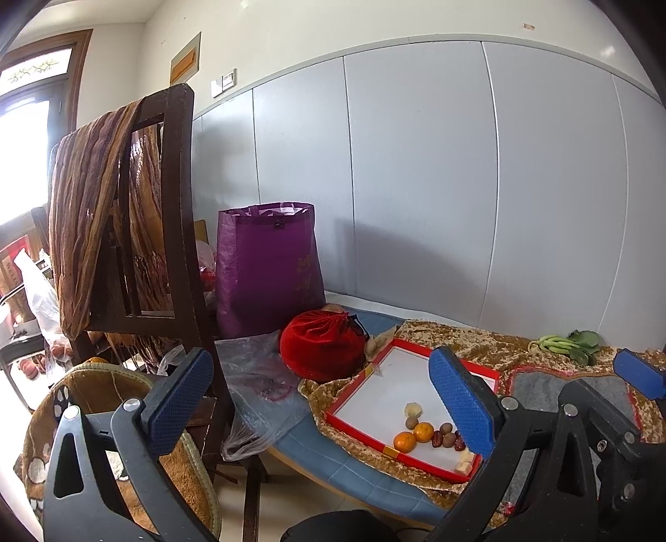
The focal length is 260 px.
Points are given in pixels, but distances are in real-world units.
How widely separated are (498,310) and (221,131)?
1.195m

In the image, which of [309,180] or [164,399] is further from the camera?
[309,180]

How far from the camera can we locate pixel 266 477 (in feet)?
1.835

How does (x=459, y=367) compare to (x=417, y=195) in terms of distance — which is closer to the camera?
(x=459, y=367)

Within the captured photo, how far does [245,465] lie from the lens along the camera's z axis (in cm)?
49.4

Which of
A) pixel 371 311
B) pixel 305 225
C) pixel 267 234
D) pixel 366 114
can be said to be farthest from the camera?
pixel 371 311

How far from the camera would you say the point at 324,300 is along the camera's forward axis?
0.698m

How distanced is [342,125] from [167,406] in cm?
73.9

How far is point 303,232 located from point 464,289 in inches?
17.19

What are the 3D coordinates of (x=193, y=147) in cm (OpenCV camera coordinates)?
(-65.0, -63.8, 108.3)

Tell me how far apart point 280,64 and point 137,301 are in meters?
0.845

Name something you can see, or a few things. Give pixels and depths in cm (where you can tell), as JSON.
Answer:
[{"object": "dark wooden chair", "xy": [170, 249], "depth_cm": 30.6}, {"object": "oranges", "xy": [403, 442], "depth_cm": 31.0}, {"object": "clear plastic bag", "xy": [257, 383]}]

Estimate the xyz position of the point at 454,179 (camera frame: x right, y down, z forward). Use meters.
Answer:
(0.320, -0.222, 0.522)

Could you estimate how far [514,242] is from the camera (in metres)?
0.478

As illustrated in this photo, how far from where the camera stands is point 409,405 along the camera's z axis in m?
0.380

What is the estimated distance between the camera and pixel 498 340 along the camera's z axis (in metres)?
0.528

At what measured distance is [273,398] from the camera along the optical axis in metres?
0.441

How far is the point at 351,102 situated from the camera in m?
0.593
